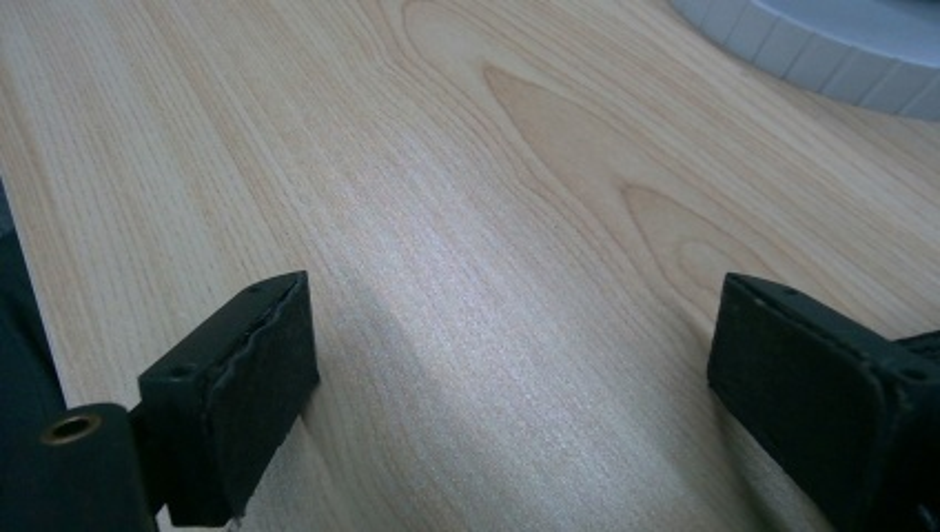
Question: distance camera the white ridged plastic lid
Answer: 12.7 cm.

